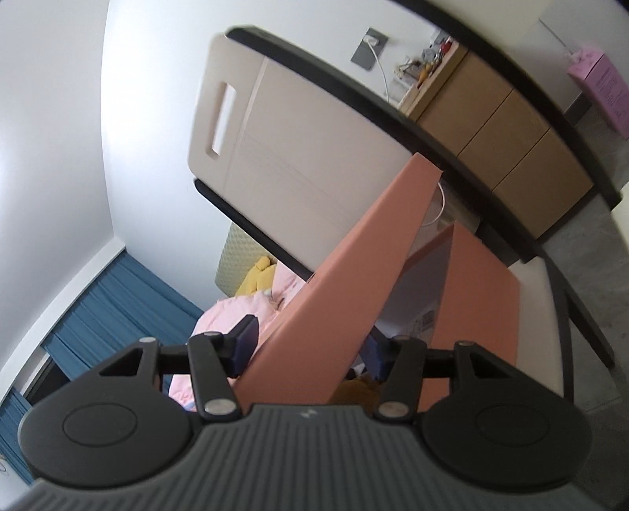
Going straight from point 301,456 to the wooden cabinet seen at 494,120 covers 0.799 meters.
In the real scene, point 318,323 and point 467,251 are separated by 0.210 meters, point to point.
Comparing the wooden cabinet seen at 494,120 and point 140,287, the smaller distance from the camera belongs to the wooden cabinet seen at 494,120.
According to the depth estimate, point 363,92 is 0.288 meters from the camera.
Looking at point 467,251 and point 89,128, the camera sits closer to point 467,251.
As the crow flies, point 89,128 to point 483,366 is 2.713 meters.
